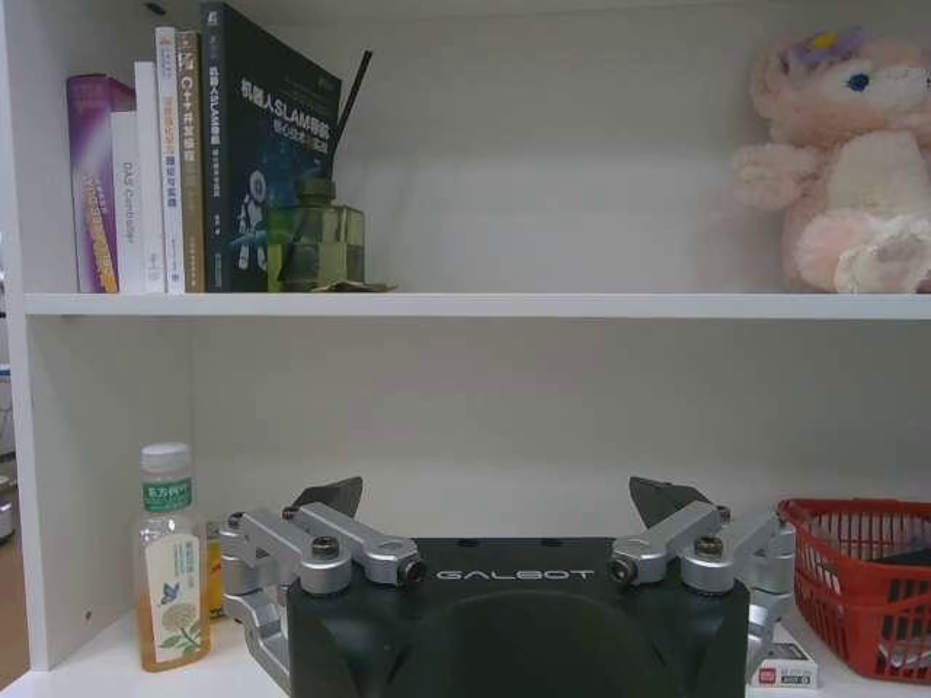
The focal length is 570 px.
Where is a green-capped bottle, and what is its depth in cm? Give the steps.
Location: (172, 576)
Opposite edges: (165, 442), (175, 666)
Size in pixels = √((175 - 165)² + (666 - 442)²) = 224 px
Real size ≈ 20.9 cm
Distance from the camera = focal length · real size / size in pixels = 570 · 20.9 / 224 = 53.2 cm
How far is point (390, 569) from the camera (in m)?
0.14
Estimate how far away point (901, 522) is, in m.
0.64
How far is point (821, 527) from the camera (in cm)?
65.4
